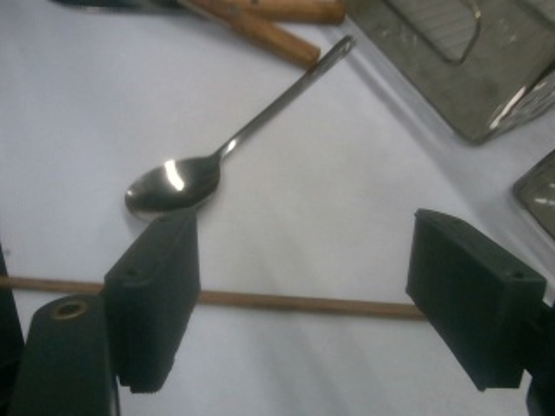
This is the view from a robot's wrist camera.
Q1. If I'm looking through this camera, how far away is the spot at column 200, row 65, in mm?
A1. Approximately 236 mm.

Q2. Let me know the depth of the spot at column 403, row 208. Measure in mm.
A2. Depth: 199 mm.

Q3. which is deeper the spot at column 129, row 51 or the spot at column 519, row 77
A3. The spot at column 129, row 51 is farther.

